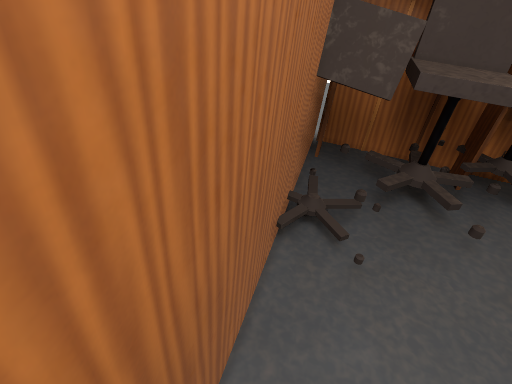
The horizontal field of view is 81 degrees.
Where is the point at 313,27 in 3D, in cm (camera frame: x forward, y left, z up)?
(104.1, -20.0, 57.2)

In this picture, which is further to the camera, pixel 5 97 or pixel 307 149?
pixel 307 149

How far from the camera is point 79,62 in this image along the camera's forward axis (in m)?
0.18

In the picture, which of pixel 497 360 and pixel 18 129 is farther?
pixel 497 360

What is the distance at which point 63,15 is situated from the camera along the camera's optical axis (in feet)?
0.53

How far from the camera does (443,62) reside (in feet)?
5.97

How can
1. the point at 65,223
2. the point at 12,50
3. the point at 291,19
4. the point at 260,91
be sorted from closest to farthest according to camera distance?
1. the point at 12,50
2. the point at 65,223
3. the point at 260,91
4. the point at 291,19

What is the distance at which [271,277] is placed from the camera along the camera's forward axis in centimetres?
147.7

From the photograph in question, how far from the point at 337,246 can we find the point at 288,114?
96.9 centimetres

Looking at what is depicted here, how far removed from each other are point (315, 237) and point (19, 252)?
1.66m

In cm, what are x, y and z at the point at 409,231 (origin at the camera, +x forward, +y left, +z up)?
(188.2, -96.6, -24.8)

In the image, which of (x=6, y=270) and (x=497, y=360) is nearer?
(x=6, y=270)

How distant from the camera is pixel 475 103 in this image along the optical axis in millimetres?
2320

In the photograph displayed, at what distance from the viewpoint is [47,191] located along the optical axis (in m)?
0.18

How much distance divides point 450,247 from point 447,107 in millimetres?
833

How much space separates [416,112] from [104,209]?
2.75 m

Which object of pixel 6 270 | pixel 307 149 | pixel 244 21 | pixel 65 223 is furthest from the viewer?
pixel 307 149

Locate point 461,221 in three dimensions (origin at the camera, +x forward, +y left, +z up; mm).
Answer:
(2027, -1392, -200)

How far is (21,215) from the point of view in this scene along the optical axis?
16.8 cm

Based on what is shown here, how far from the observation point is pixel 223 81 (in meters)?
0.40

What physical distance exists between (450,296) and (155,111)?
5.679ft

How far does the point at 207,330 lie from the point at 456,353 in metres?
1.17

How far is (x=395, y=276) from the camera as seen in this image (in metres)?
1.57
